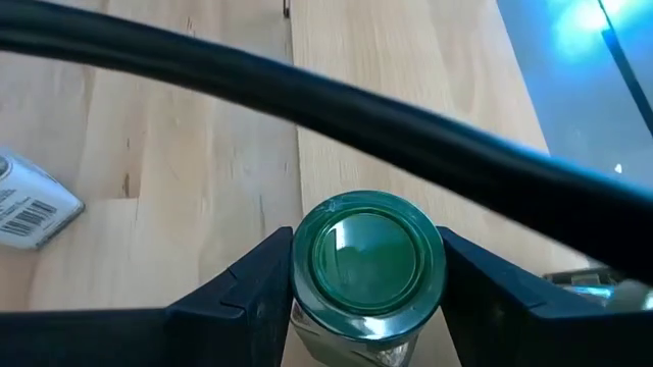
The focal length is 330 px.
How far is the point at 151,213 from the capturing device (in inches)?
9.47

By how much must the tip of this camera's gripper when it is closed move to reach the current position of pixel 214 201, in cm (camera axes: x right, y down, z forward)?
(-10.0, -0.6, 14.2)

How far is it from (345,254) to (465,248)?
32 mm

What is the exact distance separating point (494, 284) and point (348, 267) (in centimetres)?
3.4

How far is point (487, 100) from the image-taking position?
0.885 ft

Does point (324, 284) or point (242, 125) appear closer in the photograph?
point (324, 284)

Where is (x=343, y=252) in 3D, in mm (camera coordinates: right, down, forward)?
(3, 18, 87)

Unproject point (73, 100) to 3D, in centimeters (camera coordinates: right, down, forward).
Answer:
(-20.7, -6.8, 26.2)

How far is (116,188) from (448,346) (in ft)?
0.828

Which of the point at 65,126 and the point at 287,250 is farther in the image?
the point at 65,126

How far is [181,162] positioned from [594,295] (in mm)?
262

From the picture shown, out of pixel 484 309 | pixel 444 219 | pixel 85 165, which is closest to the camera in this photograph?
pixel 484 309

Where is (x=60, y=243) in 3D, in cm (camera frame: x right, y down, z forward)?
(-18.6, 4.0, 22.4)

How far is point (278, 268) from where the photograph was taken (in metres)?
0.078

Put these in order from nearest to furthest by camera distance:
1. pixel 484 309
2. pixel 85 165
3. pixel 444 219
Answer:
1. pixel 484 309
2. pixel 444 219
3. pixel 85 165

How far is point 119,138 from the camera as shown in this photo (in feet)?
0.843

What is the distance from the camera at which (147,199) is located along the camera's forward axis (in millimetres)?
244

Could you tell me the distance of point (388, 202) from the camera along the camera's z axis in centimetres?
9.3

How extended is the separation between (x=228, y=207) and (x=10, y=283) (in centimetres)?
14.2

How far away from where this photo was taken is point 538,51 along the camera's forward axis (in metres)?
1.693

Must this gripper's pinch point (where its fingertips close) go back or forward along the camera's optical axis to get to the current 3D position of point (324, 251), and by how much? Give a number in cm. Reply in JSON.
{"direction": "back", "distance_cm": 2.2}

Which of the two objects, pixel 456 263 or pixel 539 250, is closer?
pixel 456 263

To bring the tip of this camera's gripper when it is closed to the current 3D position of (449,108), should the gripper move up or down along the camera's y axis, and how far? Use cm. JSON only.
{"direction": "up", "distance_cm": 7.9}

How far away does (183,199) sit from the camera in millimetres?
248

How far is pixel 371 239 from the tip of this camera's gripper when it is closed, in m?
0.021

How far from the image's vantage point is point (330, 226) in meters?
0.090
